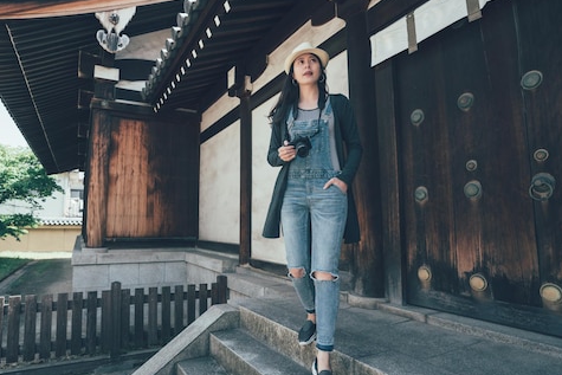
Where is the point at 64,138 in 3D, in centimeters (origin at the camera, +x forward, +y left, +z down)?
(1269, 812, -182)

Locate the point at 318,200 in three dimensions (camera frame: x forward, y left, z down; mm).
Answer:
(2203, -221, 78)

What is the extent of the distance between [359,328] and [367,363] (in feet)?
2.32

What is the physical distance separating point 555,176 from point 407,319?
1.48 m

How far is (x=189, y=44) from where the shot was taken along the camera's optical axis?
4970mm

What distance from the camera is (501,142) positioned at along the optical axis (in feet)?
9.07

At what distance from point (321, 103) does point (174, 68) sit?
4101 millimetres

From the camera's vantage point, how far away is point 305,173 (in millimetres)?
2292

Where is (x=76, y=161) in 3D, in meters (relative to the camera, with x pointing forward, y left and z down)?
(17.38, 10.47, -1.33)

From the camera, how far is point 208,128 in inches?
315

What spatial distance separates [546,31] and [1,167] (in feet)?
59.1

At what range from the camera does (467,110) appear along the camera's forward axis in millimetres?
2983

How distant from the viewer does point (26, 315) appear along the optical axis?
14.4ft

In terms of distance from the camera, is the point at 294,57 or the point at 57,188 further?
the point at 57,188

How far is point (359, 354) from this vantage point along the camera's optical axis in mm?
2196

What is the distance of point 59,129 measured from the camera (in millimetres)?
11412

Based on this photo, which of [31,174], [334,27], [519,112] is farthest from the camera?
[31,174]

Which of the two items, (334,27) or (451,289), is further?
(334,27)

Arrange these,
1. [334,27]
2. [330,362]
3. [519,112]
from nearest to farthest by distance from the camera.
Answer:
[330,362]
[519,112]
[334,27]

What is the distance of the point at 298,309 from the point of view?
3280 mm

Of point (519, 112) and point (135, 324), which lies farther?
point (135, 324)

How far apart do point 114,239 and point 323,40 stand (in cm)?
572

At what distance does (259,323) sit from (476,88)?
2.57 m
